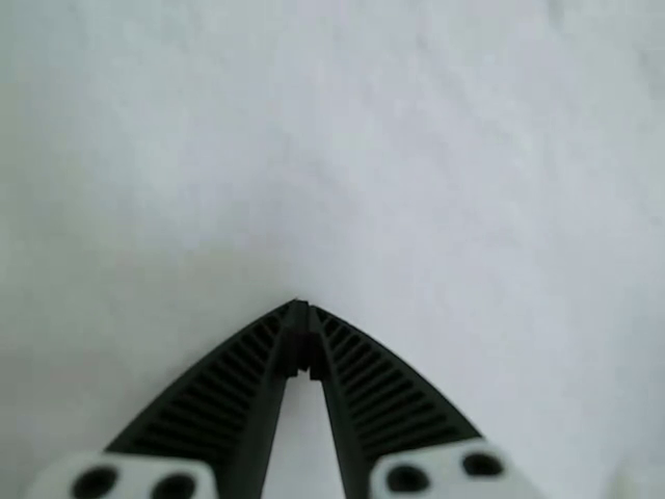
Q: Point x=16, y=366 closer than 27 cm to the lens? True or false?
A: true
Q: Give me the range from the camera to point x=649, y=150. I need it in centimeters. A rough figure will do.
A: 13 cm
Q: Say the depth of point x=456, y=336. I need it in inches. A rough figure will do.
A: 5 in
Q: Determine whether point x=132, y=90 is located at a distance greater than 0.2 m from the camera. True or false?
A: false
